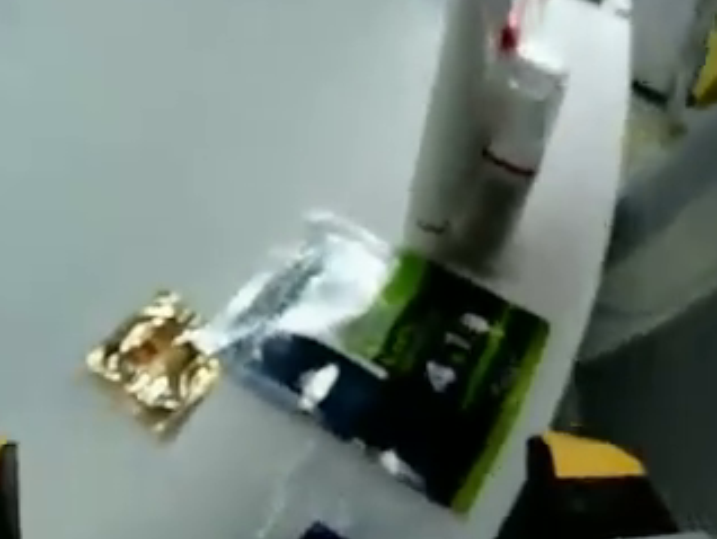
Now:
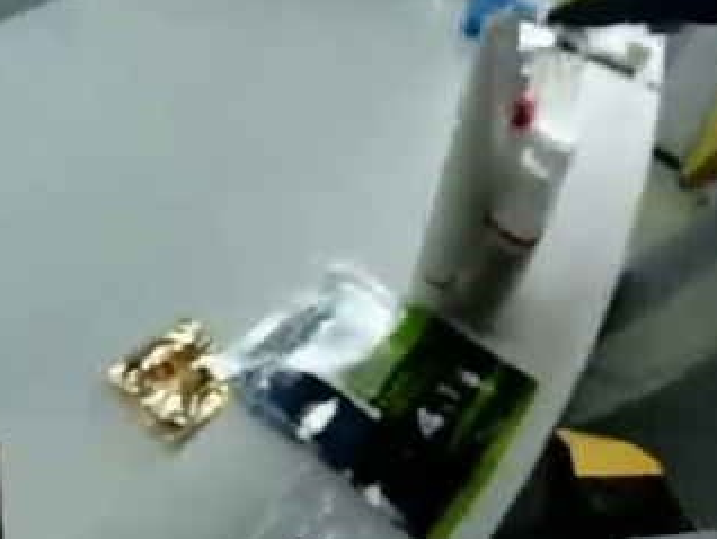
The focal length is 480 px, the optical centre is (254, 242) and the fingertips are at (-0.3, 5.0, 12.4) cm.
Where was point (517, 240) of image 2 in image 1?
[516, 169]
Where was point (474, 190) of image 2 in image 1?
[467, 121]
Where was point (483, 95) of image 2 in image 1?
[469, 18]
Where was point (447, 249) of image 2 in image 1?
[440, 189]
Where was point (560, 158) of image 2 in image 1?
[552, 82]
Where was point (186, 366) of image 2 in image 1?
[170, 344]
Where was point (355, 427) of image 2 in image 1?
[360, 390]
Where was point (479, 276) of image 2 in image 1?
[476, 215]
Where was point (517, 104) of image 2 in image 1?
[502, 27]
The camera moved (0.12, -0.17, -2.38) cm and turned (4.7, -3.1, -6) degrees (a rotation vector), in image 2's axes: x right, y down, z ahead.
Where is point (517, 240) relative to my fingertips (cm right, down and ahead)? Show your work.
In image 1: (516, 169)
Lens distortion: large, but it has little effect on this depth
Without the rotation = (516, 169) rotated by (-4.7, 3.1, 6) degrees = (553, 237)
Parallax in x = 553 − 517 = 36 px
Pixels from centre = 553 − 254 = 299 px
Depth = (focal length × move right − pixels from centre × move ahead) ÷ parallax = (480 × 0.12 − 299 × (-2.38)) ÷ 36 = (57.6 − (-711.62)) ÷ 36 = 769.22 ÷ 36 = 21.4 cm
Right of the camera ≈ 13.2 cm
Down from the camera ≈ -0.1 cm
Offset = (right, down, depth) − fingertips = (13.2, -0.1, 21.4) − (-0.3, 5.0, 12.4) = (13.5, -5.1, 9.0) cm
Between the fingers? no
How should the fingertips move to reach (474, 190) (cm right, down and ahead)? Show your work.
In image 1: (467, 121)
Lens distortion: large, but it has little effect on this depth
Without the rotation = (467, 121) rotated by (-4.7, 3.1, 6) degrees = (505, 184)
Parallax in x = 505 − 474 = 31 px
Pixels from centre = 505 − 254 = 251 px
Depth = (focal length × move right − pixels from centre × move ahead) ÷ parallax = (480 × 0.12 − 251 × (-2.38)) ÷ 31 = (57.6 − (-597.38)) ÷ 31 = 654.98 ÷ 31 = 21.1 cm
Right of the camera ≈ 10.5 cm
Down from the camera ≈ -2.5 cm
Offset = (right, down, depth) − fingertips = (10.5, -2.5, 21.1) − (-0.3, 5.0, 12.4) = (10.8, -7.5, 8.7) cm
Between the fingers? no
